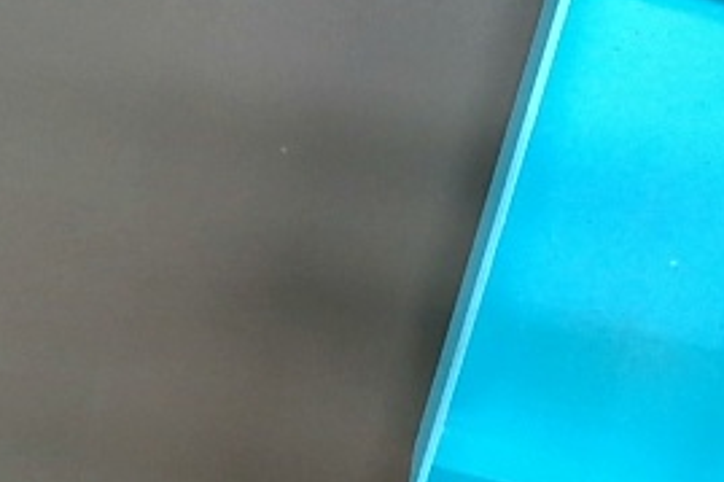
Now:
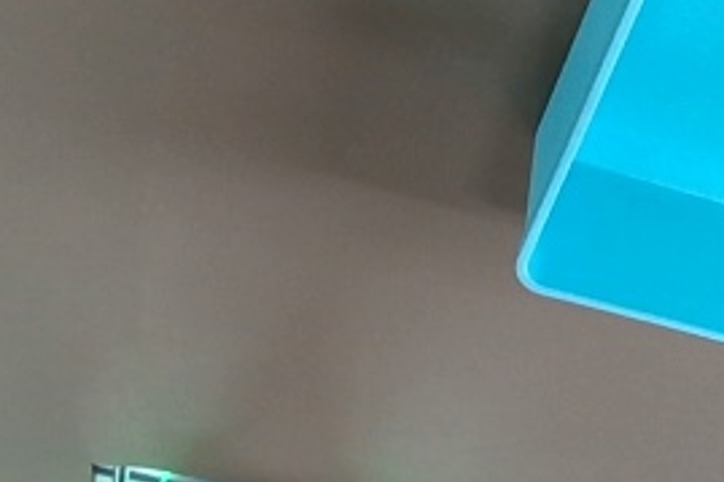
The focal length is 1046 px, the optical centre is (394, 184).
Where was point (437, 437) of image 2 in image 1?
out of view
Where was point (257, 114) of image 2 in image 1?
[174, 442]
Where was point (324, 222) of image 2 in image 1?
out of view
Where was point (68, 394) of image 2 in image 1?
out of view
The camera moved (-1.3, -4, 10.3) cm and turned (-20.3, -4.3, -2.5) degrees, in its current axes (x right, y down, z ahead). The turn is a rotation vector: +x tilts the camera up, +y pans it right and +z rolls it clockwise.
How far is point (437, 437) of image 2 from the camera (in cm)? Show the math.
Match in image 1: out of view, so can't triangulate
Depth by eye ~ 63.0 cm
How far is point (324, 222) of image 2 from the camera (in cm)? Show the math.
Match in image 1: out of view, so can't triangulate
Depth by eye ~ 54.9 cm
